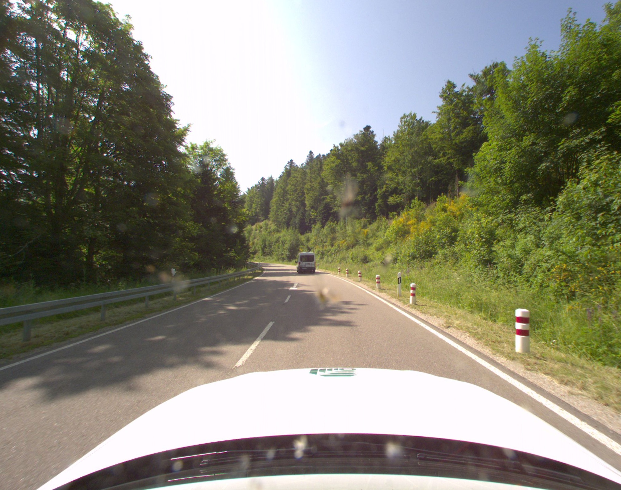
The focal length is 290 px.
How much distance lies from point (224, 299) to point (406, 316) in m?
7.75

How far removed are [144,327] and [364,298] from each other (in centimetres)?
739

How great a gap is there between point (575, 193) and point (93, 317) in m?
14.5

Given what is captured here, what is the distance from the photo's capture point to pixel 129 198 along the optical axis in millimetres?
20551

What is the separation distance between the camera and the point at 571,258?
6.56 meters

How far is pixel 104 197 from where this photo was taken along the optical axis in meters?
23.5

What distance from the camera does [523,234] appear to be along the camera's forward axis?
12379mm

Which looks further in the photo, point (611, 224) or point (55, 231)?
point (55, 231)

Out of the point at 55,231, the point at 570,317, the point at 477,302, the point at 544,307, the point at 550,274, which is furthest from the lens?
the point at 55,231

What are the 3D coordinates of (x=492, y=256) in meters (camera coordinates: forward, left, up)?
(10.93, -7.26, -0.45)

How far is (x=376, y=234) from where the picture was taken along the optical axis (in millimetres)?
53684

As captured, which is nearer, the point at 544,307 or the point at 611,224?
the point at 544,307

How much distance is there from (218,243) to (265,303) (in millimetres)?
25125

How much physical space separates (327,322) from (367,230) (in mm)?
52772

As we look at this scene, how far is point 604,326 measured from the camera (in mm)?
4650

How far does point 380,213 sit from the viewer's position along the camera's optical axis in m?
68.7

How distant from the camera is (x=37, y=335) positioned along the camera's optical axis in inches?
252

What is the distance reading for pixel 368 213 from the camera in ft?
239

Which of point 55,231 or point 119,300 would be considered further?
point 55,231

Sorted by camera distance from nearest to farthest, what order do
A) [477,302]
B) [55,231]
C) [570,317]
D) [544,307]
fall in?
1. [570,317]
2. [544,307]
3. [477,302]
4. [55,231]

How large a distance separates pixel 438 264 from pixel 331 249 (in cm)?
4332

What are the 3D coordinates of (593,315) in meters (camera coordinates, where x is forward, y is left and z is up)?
(4.75, -5.07, -1.25)

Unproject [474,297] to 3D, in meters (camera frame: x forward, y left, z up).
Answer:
(8.51, -5.11, -1.62)
